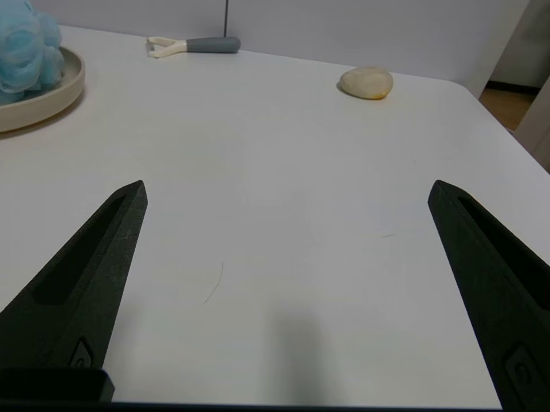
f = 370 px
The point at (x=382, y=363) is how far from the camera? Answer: 21.1 cm
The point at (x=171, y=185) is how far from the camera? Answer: 30.4 cm
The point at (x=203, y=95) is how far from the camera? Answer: 44.7 cm
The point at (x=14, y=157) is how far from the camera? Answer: 29.8 cm
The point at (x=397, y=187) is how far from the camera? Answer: 35.5 cm
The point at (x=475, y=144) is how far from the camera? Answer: 45.7 cm
